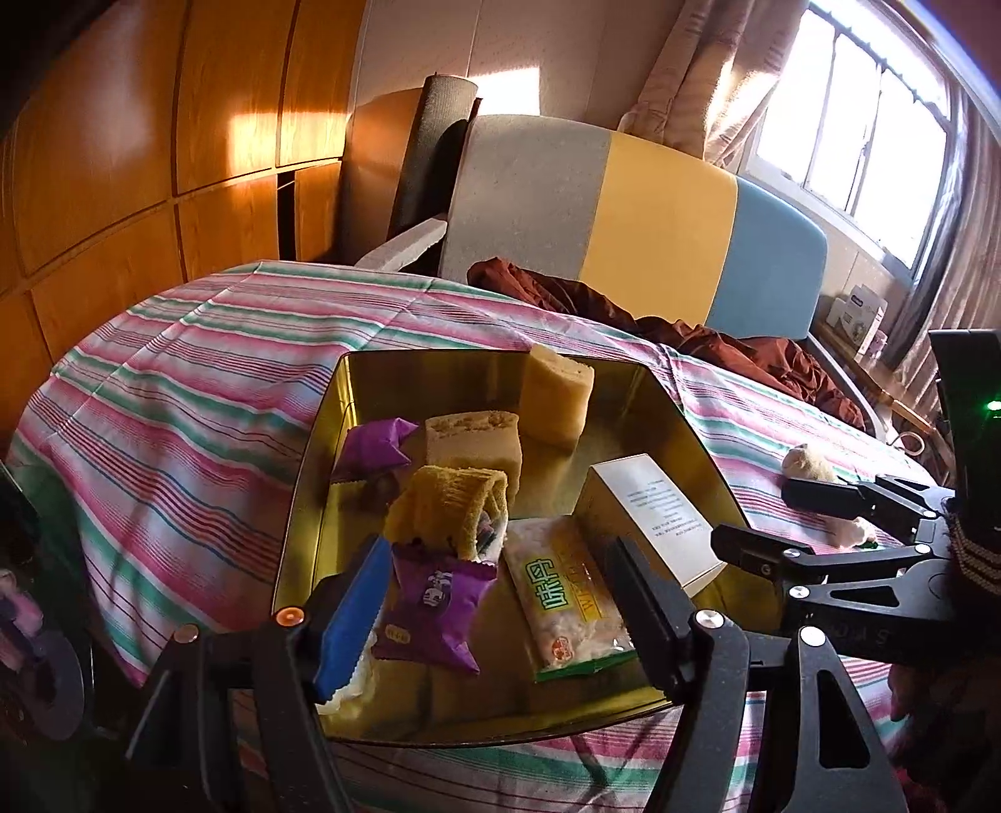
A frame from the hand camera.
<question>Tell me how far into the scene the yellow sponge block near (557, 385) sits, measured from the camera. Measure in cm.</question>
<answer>29 centimetres</answer>
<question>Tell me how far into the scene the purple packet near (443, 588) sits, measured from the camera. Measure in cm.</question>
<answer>17 centimetres</answer>
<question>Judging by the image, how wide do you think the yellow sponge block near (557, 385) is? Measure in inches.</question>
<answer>2 inches</answer>
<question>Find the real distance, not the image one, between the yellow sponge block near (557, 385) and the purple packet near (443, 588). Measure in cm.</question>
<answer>17 centimetres</answer>
